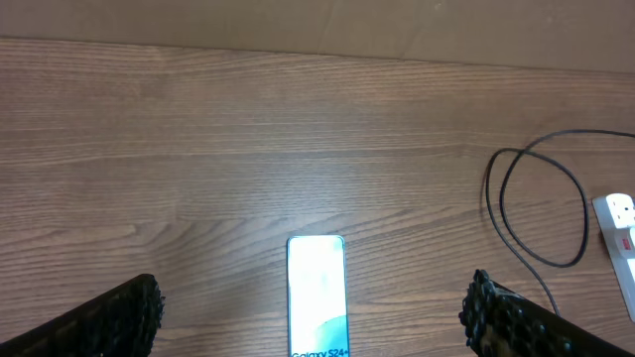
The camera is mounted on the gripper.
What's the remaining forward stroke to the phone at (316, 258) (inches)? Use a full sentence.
The forward offset of the phone at (316, 258) from the gripper's fingertips along the gripper's axis is 10.4 inches.
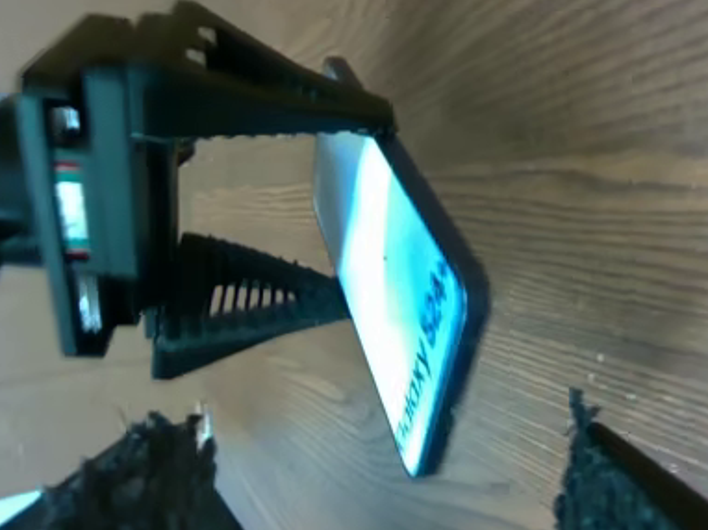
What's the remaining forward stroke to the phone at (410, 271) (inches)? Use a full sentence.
The forward offset of the phone at (410, 271) from the gripper's fingertips along the gripper's axis is 2.9 inches.
